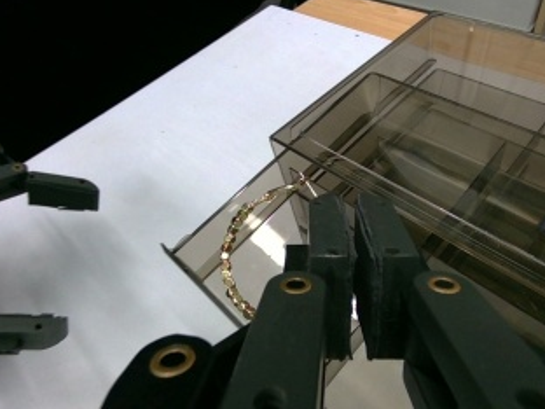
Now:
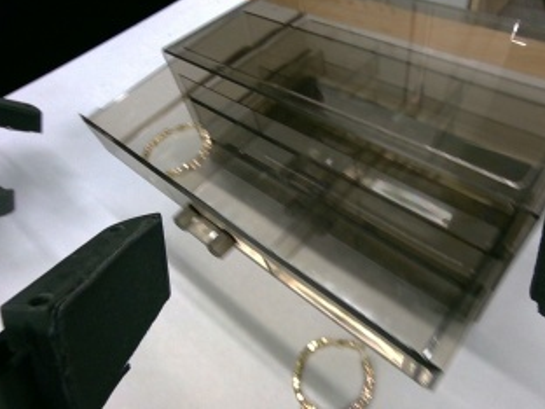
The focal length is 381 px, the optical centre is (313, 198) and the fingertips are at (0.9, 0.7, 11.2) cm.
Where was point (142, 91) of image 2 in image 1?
[242, 196]
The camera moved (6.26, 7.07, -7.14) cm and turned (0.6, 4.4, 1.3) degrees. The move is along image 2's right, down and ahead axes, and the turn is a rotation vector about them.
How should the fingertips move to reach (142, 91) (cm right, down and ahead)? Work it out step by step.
Same point in image 1: (242, 196)
Lens distortion: small
With the camera's turn undone = (242, 196) rotated by (-0.6, -4.4, -1.3) degrees = (211, 202)
Shift in y = 202 - 91 = 111 px
Pixels from centre = 202 - 198 = 4 px
Depth = (focal length · move down - pixels from centre · move ahead) / shift = (381 · 7.07 - 4 · (-7.14)) / 111 = (2693.67 - (-28.56)) / 111 = 2722.23 / 111 = 24.5 cm
Right of the camera = (x - centre x) · depth / focal length = (142 - 313) · 24.5 / 381 = -11.0 cm
Down from the camera = (y - centre y) · depth / focal length = (91 - 198) · 24.5 / 381 = -6.9 cm
Offset = (right, down, depth) - fingertips = (-11.0, -6.9, 24.5) - (0.9, 0.7, 11.2) = (-11.9, -7.6, 13.3) cm
Between the fingers? no
